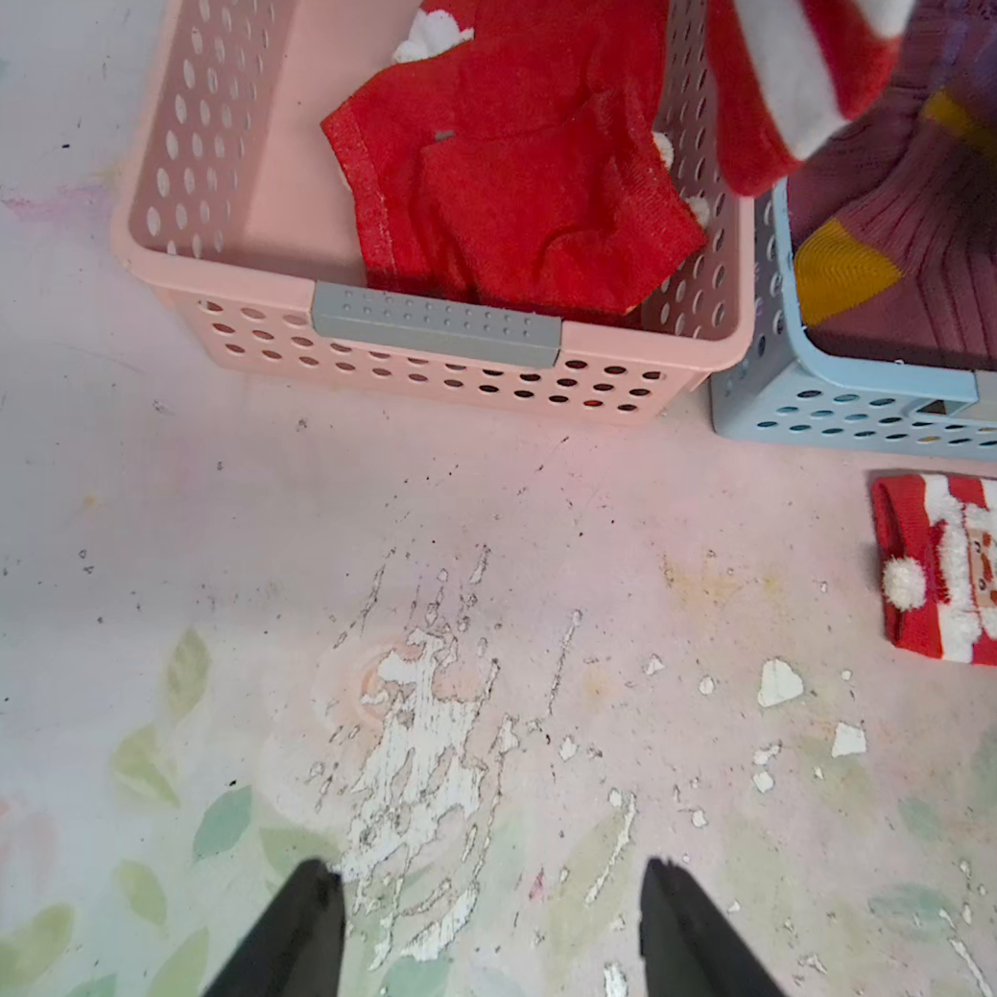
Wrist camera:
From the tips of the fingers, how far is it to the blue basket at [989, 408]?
22.9 cm

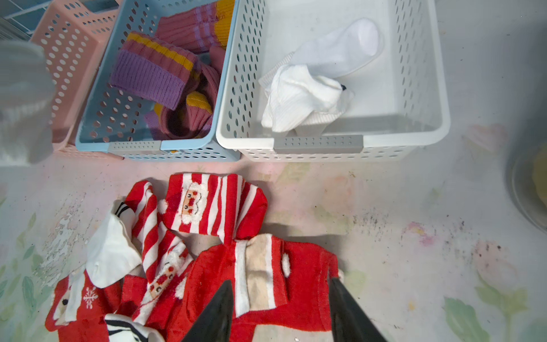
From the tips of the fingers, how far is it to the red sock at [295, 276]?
14.1 cm

